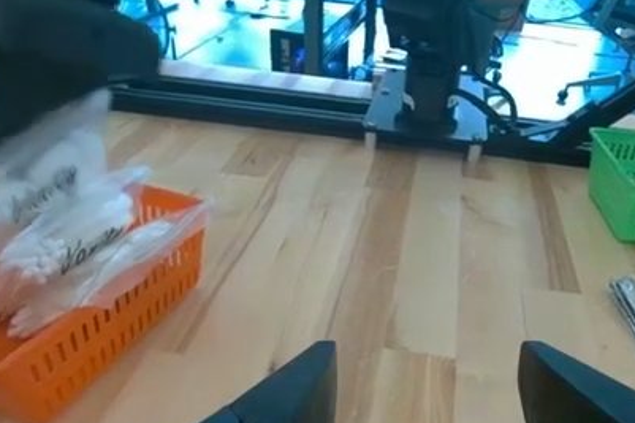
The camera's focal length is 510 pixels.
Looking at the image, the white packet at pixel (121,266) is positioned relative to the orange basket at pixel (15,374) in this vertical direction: up.
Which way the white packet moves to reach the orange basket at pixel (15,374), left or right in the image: left.
